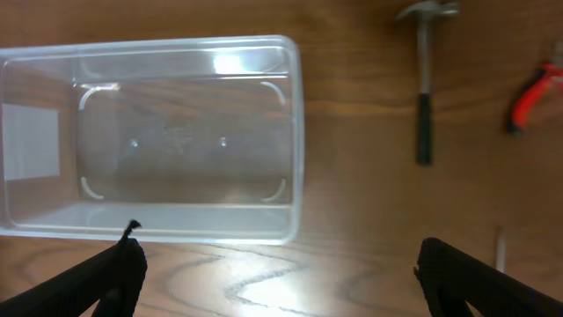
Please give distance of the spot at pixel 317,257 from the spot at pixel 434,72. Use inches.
10.2 inches
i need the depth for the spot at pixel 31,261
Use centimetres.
39.6 centimetres
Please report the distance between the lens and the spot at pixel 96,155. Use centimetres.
37.9 centimetres
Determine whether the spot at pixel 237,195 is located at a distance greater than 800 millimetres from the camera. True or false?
False
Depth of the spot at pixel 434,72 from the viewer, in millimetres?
327 millimetres
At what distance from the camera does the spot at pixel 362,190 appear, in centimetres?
34.1 centimetres
